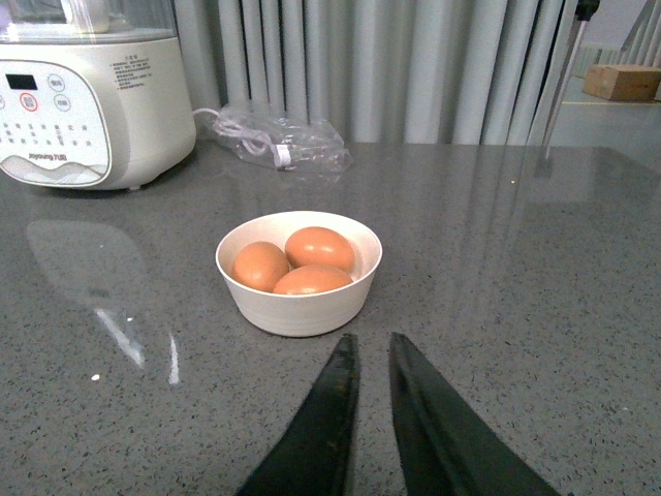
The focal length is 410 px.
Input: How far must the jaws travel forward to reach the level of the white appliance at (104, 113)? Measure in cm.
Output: 36.3 centimetres
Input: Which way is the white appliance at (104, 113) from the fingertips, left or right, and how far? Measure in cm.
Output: 24.5 centimetres left
